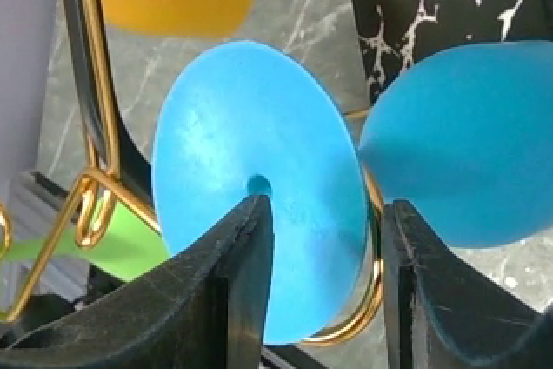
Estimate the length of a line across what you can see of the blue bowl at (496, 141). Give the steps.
Real size ≈ 7.2 cm
Opposite edges: (454, 48), (532, 234)
Size in the image = √((532 − 454)² + (234 − 48)²) = 202 px
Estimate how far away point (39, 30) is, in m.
0.794
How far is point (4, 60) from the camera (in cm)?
77.4
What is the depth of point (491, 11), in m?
0.425
